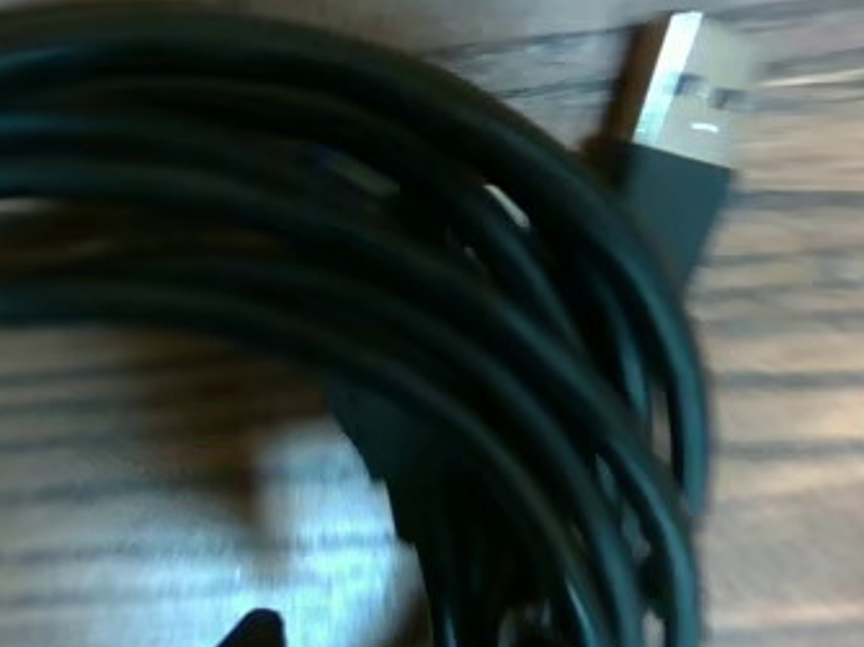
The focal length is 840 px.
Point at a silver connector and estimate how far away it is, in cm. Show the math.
Position in the image: (695, 63)
Endpoints: (667, 150), (711, 18)
Apparent size = sqrt((711 - 667)^2 + (150 - 18)^2) = 139 px
True size ≈ 1.4 cm
Distance = focal length * true size / apparent size = 840 * 1.4 / 139 = 8.5 cm
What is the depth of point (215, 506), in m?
0.102
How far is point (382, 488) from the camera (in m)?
0.103
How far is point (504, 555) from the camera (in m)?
0.100
